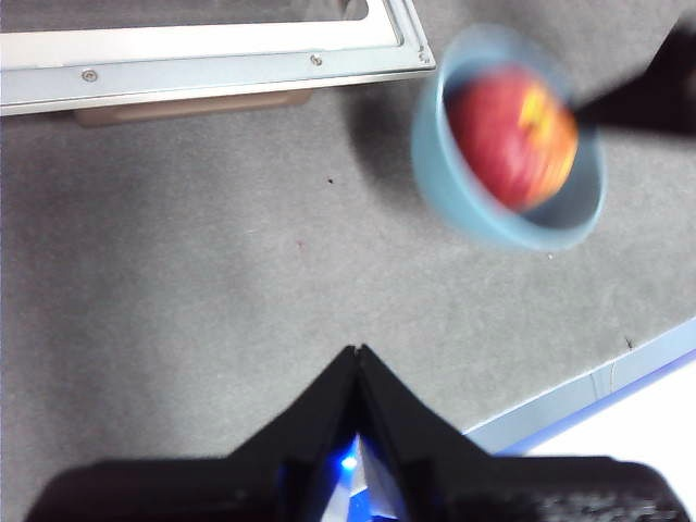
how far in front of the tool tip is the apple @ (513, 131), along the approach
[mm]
182mm

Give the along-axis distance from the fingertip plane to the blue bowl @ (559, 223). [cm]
18.7cm

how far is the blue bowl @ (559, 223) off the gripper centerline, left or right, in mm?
123mm to the right

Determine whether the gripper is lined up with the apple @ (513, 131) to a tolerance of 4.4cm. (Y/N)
N

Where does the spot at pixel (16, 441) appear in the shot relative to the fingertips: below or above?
below

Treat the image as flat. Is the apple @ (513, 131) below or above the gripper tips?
above

